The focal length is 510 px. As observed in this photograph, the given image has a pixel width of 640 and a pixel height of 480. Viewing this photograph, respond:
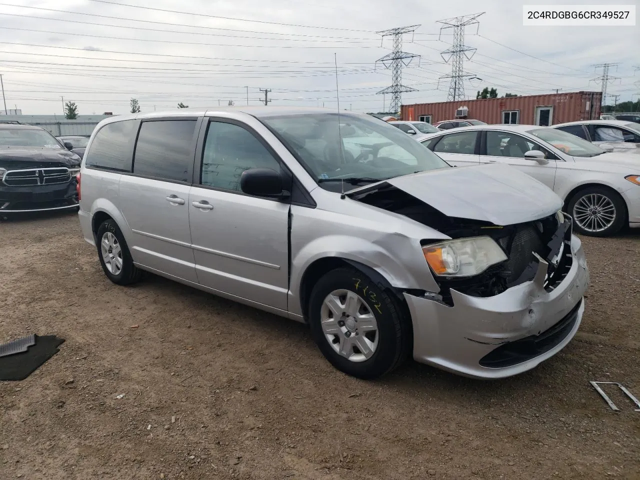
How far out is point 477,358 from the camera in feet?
9.39

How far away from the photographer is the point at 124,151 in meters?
5.08

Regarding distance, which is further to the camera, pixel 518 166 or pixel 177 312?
pixel 518 166

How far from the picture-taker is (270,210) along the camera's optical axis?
360cm

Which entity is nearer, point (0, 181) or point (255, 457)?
point (255, 457)

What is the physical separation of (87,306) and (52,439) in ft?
7.24

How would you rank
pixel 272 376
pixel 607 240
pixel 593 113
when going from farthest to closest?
pixel 593 113
pixel 607 240
pixel 272 376

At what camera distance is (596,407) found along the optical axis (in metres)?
2.93

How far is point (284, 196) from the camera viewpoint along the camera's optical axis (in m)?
3.52

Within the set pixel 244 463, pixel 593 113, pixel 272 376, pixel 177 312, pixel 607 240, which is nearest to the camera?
pixel 244 463

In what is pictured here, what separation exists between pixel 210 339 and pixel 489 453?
2.30 m

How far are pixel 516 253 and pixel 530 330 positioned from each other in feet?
1.54

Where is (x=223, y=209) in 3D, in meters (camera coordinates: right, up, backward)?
(-0.73, 0.23, -3.89)

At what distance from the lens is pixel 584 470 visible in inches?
95.7

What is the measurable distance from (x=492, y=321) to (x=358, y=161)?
63.0 inches

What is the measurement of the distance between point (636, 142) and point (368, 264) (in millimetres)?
9254

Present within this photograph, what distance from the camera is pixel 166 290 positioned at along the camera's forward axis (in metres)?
5.30

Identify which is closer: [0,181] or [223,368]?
[223,368]

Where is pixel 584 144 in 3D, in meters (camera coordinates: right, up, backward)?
(4.03, 1.46, -7.83)

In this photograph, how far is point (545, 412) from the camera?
2906 mm

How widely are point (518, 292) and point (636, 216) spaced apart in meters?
4.91

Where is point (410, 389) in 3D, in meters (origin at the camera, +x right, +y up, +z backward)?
(0.56, -0.93, -3.21)

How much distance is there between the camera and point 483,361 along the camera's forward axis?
114 inches
